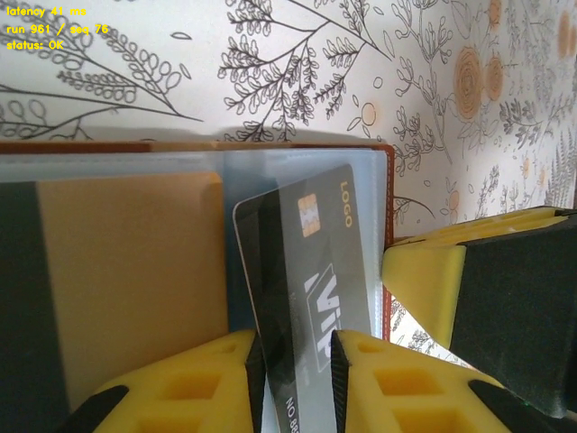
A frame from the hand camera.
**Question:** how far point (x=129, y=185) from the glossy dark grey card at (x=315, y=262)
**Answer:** approximately 5.6 centimetres

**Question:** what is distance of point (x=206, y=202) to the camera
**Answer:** approximately 8.0 centimetres

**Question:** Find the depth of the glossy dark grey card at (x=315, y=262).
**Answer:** approximately 10.3 centimetres

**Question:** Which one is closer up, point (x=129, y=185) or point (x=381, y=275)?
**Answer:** point (x=129, y=185)

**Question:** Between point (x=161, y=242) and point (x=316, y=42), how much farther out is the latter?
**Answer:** approximately 4.1 centimetres

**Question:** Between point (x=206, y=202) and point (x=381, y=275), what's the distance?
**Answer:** approximately 8.9 centimetres

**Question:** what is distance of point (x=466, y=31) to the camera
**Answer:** approximately 18.7 centimetres

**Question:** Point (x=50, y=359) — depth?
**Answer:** approximately 6.1 centimetres

